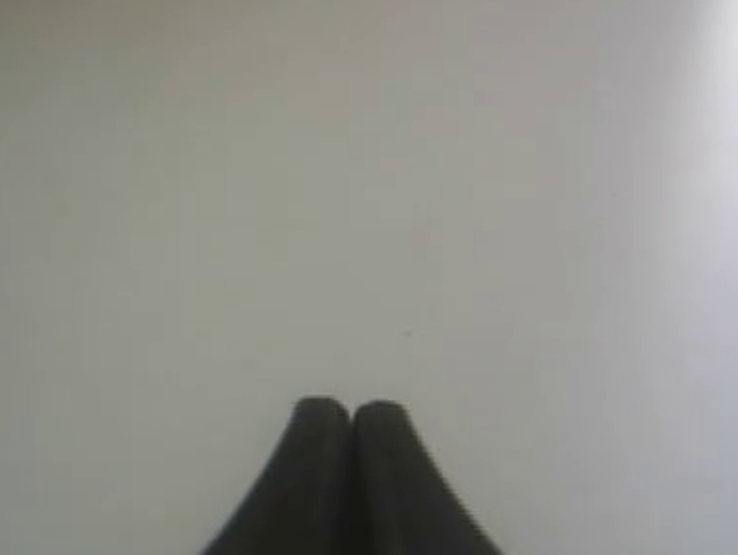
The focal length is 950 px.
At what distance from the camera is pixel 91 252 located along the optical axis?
40.6cm

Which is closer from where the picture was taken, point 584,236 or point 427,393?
point 427,393

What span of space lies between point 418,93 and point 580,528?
0.891 ft

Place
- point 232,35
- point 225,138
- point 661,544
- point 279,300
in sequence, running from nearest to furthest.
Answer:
1. point 661,544
2. point 279,300
3. point 225,138
4. point 232,35

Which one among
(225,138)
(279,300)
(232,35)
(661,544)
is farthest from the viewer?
(232,35)

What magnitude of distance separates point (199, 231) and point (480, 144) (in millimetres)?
143

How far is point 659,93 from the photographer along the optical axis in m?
0.491

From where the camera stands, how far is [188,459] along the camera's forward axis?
0.319 m

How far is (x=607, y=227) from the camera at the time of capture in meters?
0.408

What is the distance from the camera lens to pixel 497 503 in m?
0.303

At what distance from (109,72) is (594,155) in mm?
273

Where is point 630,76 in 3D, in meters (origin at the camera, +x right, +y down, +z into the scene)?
(0.139, -0.107, 0.506)

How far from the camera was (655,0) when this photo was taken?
1.890 ft

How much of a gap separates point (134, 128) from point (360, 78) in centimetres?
12.5

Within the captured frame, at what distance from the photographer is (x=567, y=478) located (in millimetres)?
310

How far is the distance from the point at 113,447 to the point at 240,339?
0.063 m

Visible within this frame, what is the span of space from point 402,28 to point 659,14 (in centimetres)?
15.2

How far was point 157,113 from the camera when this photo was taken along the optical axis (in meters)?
0.495

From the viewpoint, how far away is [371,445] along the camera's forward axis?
0.342ft

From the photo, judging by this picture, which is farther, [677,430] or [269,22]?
[269,22]

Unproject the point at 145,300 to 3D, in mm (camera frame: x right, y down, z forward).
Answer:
(-89, 9, 381)

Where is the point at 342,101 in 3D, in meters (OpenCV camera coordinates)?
(-0.014, -0.093, 0.497)

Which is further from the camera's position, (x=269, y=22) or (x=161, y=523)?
(x=269, y=22)
